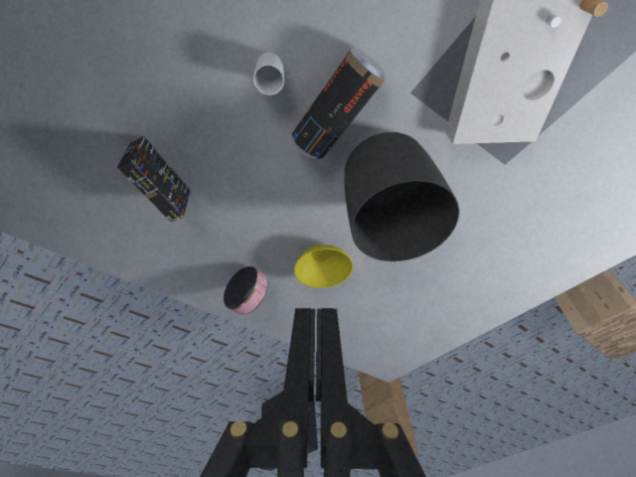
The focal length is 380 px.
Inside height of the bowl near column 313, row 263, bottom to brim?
approximately 4 cm
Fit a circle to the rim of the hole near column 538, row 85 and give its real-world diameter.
approximately 4 cm
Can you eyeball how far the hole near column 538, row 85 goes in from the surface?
approximately 1 cm
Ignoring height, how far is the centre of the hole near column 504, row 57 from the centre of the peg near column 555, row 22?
approximately 5 cm
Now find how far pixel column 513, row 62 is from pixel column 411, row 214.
approximately 24 cm
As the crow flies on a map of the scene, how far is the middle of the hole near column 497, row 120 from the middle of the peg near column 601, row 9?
approximately 14 cm
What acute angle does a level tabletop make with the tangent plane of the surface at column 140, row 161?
approximately 89°
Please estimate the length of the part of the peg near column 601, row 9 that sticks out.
approximately 3 cm
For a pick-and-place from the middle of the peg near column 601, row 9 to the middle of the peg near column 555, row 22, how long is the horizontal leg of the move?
approximately 4 cm
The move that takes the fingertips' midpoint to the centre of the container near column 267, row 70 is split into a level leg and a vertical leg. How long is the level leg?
approximately 4 cm
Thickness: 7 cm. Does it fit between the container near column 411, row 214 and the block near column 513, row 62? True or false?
false
